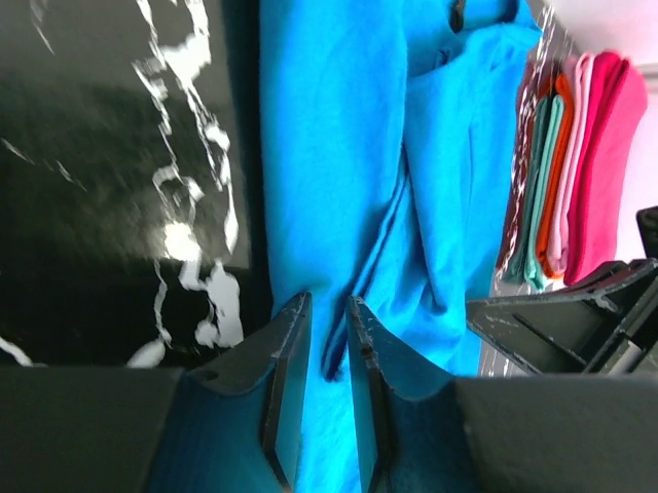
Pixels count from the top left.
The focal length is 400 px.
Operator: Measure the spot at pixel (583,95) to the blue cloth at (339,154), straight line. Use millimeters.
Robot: Approximately 348 mm.
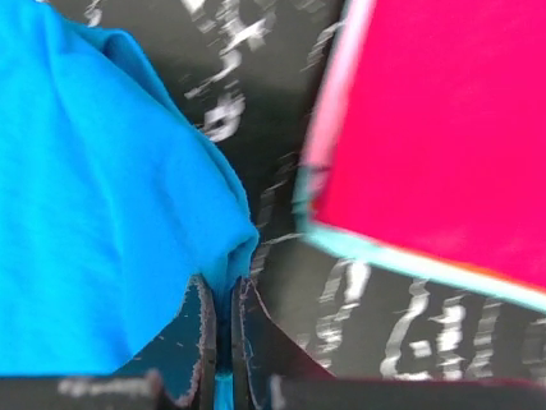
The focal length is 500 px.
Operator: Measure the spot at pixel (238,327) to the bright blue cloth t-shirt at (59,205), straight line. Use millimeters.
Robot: Approximately 166 mm.
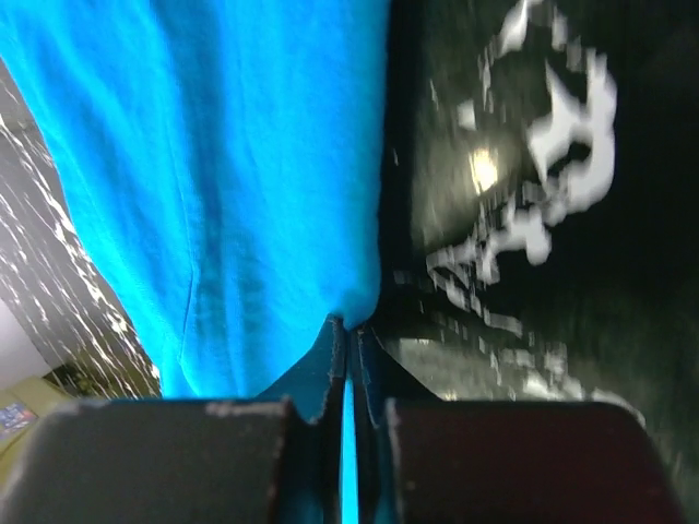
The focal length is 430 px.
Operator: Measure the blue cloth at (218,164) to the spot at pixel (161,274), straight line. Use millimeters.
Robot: Approximately 74 mm.
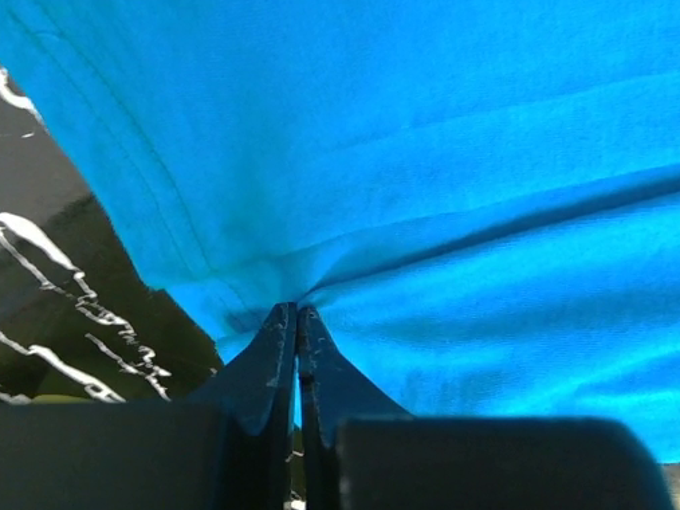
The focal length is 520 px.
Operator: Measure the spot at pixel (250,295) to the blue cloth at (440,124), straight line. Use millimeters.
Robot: Approximately 73 mm.
